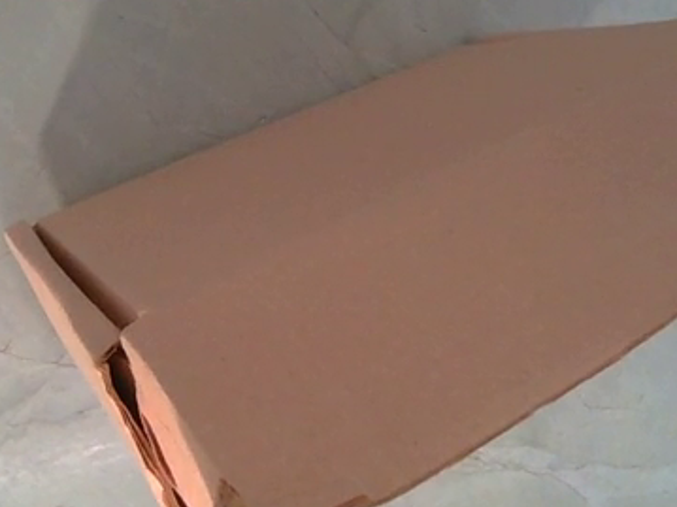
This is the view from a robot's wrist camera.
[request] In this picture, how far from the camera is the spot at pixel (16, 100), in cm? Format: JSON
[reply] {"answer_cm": 18.0}
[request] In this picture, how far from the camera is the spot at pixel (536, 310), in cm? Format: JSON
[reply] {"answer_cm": 9.1}
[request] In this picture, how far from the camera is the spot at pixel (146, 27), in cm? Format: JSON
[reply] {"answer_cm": 19.2}
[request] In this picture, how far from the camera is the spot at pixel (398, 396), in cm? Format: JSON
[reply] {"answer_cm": 8.2}
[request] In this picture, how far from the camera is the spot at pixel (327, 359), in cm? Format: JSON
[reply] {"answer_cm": 8.8}
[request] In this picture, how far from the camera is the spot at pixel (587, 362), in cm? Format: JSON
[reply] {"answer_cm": 8.3}
